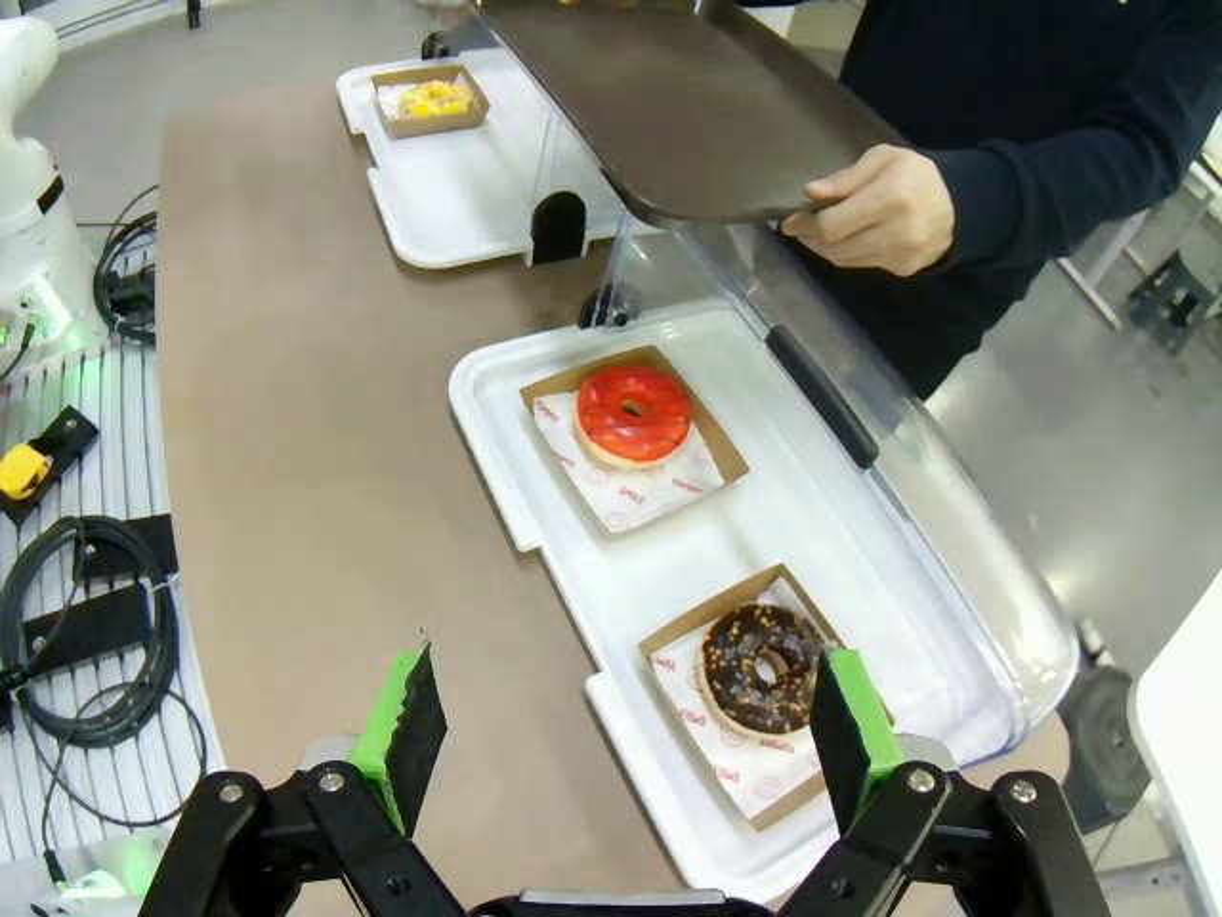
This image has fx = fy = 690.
Jaw opening for the red glazed donut at pixel (634, 411)?
87mm
Which of the brown box at pixel (401, 128) and the cardboard box at pixel (753, 587) is at the front, depth-wise?
the cardboard box
Estimate the distance that separates the chocolate donut at pixel (760, 698) and the red glazed donut at pixel (634, 411).
234mm
